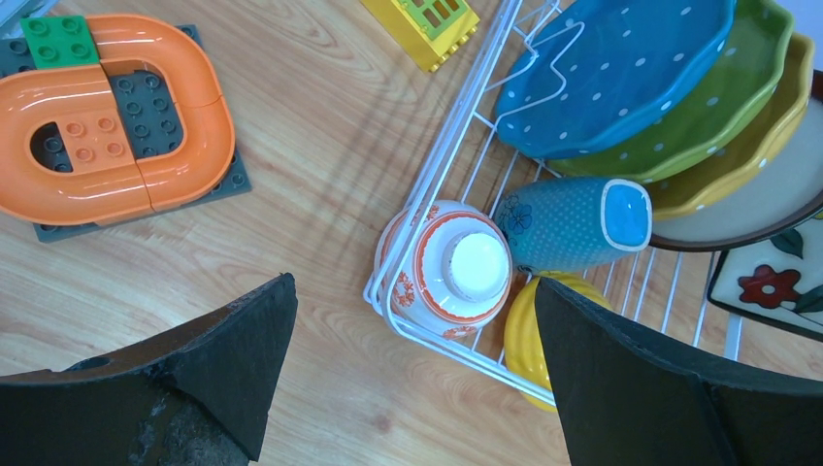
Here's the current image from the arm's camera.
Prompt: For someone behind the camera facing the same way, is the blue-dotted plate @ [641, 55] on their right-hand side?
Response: yes

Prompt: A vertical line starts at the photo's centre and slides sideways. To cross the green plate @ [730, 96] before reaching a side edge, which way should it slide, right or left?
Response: right

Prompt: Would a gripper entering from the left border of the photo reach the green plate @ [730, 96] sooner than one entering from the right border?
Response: no

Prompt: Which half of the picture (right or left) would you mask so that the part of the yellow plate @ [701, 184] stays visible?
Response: left

